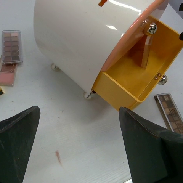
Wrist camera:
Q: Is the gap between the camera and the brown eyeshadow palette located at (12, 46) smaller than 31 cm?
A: nope
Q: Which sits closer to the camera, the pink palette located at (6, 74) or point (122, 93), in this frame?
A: point (122, 93)
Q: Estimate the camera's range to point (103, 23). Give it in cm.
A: 22.0 cm
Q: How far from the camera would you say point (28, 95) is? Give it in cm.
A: 37.6 cm
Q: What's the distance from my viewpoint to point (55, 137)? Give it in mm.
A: 347 mm
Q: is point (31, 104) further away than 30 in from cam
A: nope
